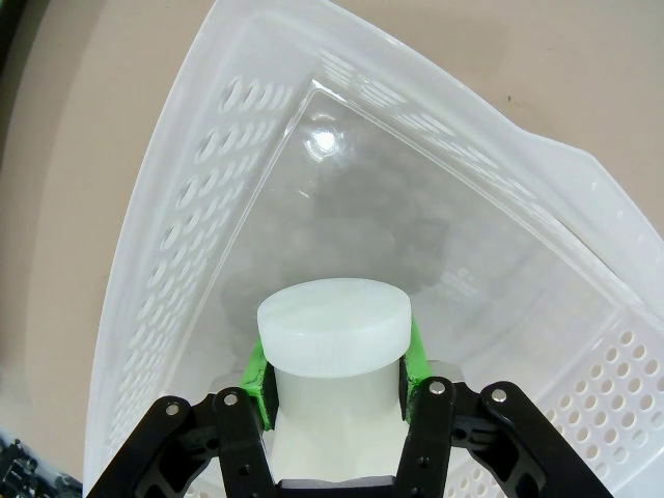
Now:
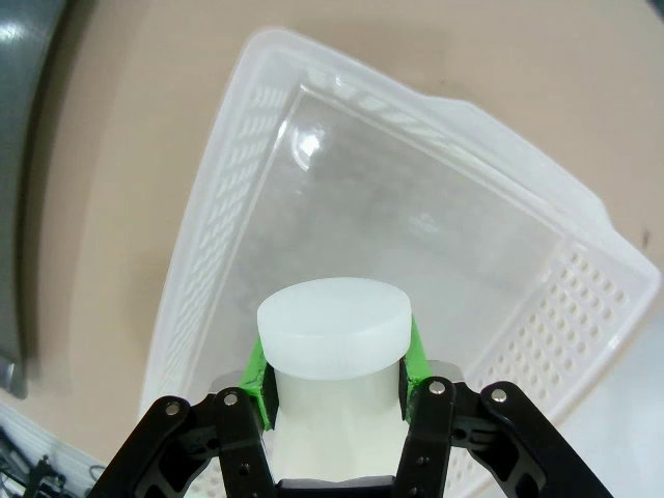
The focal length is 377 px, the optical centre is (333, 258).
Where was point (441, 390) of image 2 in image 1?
on the gripper
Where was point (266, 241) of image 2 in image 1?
[249, 282]
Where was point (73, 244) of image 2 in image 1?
[25, 251]
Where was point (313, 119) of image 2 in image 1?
[327, 129]
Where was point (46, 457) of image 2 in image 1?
[17, 441]
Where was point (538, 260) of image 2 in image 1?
[583, 333]
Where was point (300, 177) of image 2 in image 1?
[301, 207]
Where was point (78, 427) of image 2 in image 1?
[40, 436]
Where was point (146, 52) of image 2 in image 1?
[114, 19]
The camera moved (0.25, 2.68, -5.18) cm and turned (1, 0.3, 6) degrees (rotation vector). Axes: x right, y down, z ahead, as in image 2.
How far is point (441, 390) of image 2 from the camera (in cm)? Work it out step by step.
Same point in image 1: it moves with the camera, so can't triangulate
Depth: about 9.9 cm
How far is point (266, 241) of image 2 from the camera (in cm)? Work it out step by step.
Same point in image 1: (249, 282)
Lens distortion: small
Corrected for the turn = (249, 282) rotated by (-1, -0.3, -6) degrees = (250, 297)
Disparity in y = 297 - 241 = 56 px
Pixels from centre = 297 - 258 = 39 px
Depth = (focal length * move down - pixels from centre * move ahead) / disparity = (377 * 2.68 - 39 * (-5.18)) / 56 = (1010.36 - (-202.02)) / 56 = 1212.38 / 56 = 21.6 cm
